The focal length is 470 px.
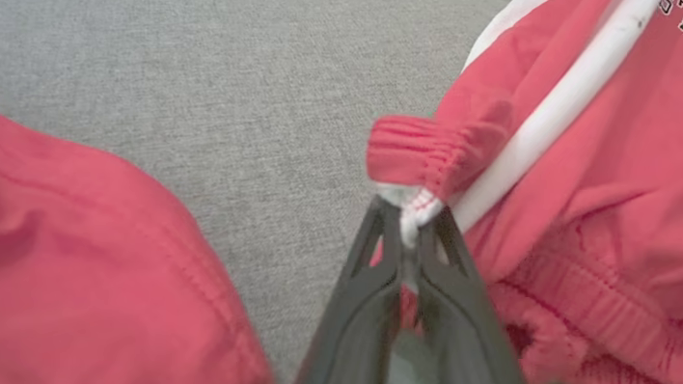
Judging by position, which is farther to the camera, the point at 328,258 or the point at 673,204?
the point at 328,258

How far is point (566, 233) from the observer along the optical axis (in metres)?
0.115

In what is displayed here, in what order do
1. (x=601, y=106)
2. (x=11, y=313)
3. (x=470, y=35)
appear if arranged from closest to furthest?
(x=11, y=313), (x=601, y=106), (x=470, y=35)

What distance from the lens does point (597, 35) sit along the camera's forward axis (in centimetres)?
15.2

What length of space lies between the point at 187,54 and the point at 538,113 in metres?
0.141

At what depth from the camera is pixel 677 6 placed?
0.199m

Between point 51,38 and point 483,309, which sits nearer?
point 483,309

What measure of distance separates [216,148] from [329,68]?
6.3 cm

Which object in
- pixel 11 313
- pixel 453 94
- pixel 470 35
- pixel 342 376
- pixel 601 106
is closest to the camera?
pixel 342 376

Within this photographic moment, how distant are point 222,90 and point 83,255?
0.295 ft

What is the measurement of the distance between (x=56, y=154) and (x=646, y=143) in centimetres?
17.2

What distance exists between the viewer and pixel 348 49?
21.0 cm

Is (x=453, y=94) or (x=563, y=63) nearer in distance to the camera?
(x=563, y=63)

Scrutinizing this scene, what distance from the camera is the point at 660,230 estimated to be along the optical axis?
107mm

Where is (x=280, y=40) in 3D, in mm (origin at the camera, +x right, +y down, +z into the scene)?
(-26, -67, 211)

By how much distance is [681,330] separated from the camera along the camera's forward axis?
0.376 ft

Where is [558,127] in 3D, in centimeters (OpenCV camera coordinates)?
(6.1, -1.8, 12.6)

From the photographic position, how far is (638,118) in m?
0.146

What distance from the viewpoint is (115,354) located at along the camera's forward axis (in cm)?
8.9

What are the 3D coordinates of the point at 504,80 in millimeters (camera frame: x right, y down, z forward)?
(62, -43, 173)

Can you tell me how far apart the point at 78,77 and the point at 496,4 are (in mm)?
209

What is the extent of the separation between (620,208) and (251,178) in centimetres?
11.0

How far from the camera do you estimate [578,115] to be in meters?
0.132
